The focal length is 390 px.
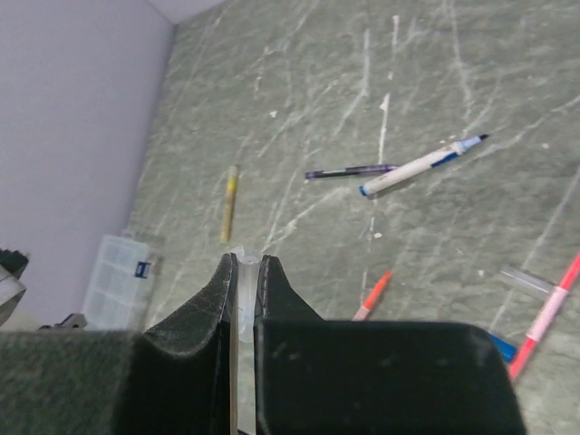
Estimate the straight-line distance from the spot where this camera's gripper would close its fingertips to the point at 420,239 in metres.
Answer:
0.305

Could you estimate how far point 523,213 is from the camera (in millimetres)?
367

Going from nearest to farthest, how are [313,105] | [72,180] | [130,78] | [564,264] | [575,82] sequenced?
[564,264] < [575,82] < [313,105] < [72,180] < [130,78]

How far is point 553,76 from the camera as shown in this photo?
1.256ft

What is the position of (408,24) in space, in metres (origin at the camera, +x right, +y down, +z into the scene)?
(0.147, -0.239, 0.492)

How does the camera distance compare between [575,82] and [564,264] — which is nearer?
[564,264]

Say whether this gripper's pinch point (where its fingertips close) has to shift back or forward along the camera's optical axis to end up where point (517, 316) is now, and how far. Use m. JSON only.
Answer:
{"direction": "forward", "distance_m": 0.200}

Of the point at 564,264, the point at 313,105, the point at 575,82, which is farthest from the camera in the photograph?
the point at 313,105

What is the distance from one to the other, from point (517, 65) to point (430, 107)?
8.8 centimetres

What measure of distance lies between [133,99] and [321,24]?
1.371ft

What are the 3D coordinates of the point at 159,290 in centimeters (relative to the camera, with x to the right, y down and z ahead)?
(-21.7, 12.1, 64.2)

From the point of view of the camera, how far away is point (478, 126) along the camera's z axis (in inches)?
16.17

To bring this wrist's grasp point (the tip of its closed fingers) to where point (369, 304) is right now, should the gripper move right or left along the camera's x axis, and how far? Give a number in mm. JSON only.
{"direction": "right", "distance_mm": 97}

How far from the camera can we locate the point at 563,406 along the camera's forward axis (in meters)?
0.317

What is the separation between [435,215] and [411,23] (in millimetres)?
250

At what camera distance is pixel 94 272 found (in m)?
0.697

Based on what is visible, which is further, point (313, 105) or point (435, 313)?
point (313, 105)

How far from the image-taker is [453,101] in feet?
1.422

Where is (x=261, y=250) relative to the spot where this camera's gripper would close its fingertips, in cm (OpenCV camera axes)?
(-2.6, 2.7, 38.7)

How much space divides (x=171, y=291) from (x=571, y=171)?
0.537 m

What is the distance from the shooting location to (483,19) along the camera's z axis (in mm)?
438

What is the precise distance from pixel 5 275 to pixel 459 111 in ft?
1.393

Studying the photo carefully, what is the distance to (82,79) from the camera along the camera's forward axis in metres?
0.697

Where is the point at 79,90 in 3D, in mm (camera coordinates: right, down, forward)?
(-384, -232, 693)

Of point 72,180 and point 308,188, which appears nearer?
point 308,188

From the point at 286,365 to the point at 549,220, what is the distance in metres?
0.394

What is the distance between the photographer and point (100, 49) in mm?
724
